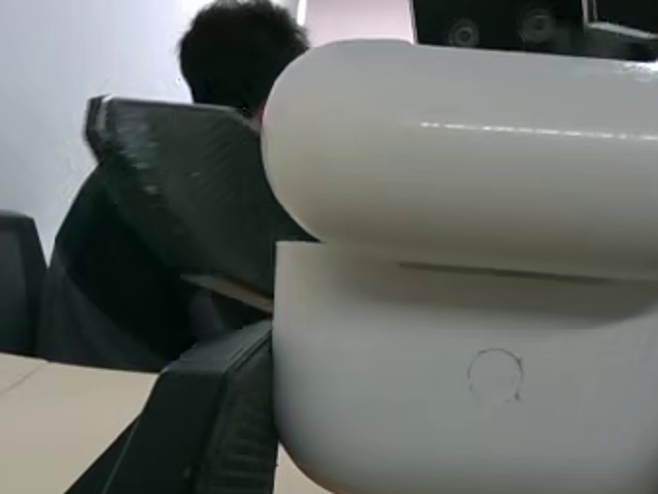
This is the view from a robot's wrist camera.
**Question:** How much distance separates the camera from the spot at (488, 271) in m?
**Answer:** About 0.083 metres.

**Question:** Give me the range from the camera to the spot at (324, 273). Measure in m.
**Answer:** About 0.087 metres.

**Question:** What's the depth of the spot at (361, 493) in this frame in m?
**Answer:** About 0.089 metres.

**Question:** How far off is the spot at (508, 14) from whoever took this picture in m?
**Answer:** About 0.183 metres.

**Question:** Work out how far the spot at (318, 400) is from the camera's viewpoint. Measure in m.
**Answer:** About 0.087 metres.

**Question:** Estimate depth: the spot at (568, 181). Measure in m.
**Answer:** About 0.072 metres.

**Question:** Give the depth of the spot at (453, 18) relative to the camera. Measure in m.
**Answer:** About 0.190 metres.

